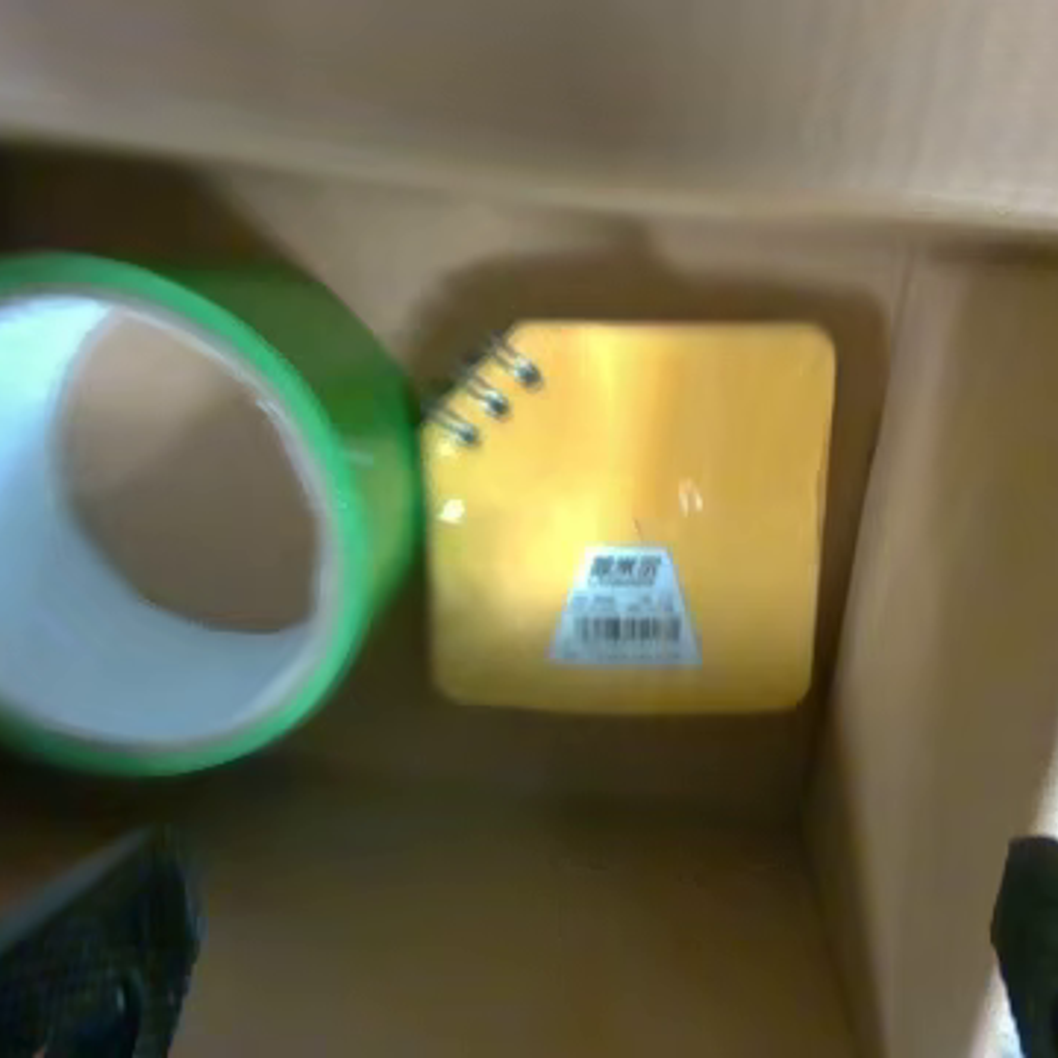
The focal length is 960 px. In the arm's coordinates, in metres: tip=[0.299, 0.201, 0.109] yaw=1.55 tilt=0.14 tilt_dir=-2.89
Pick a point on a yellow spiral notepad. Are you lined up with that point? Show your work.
Yellow spiral notepad: pixel (624, 439)
Going straight down, the gripper lands at: (621, 556)
Offset right in the image ≈ 0.001 m
Offset up in the image ≈ 0.024 m
Image right, in the arm's axes = (cos(yaw), sin(yaw)) = (cos(1.55), sin(1.55)) = (0.021, 1.000)
Image up, in the arm's axes = (-sin(yaw), cos(yaw)) = (-1.000, 0.021)
Move = offset right × image right + offset up × image up = 0.001 × (0.021, 1.000) + 0.024 × (-1.000, 0.021) = (-0.024, 0.002) m
Target = tip + move = (0.299, 0.201) + (-0.024, 0.002) = (0.275, 0.203) m
Length of the move = √((-0.024)² + 0.002²) = 0.024 m
Lined up (within 0.02 m)? 0.024 ≥ 0.02, so no
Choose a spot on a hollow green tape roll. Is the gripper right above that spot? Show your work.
Hollow green tape roll: pixel (121, 689)
Going straight down, the gripper lands at: (621, 556)
Offset right in the image ≈ -0.097 m
Offset up in the image ≈ -0.023 m
Image right, in the arm's axes = (cos(yaw), sin(yaw)) = (cos(1.55), sin(1.55)) = (0.021, 1.000)
Image up, in the arm's axes = (-sin(yaw), cos(yaw)) = (-1.000, 0.021)
Move = offset right × image right + offset up × image up = -0.097 × (0.021, 1.000) + (-0.023) × (-1.000, 0.021) = (0.021, -0.097) m
Target = tip + move = (0.299, 0.201) + (0.021, -0.097) = (0.320, 0.104) m
Length of the move = √(0.021² + (-0.097)²) = 0.099 m
Lined up (within 0.02 m)? 0.099 ≥ 0.02, so no
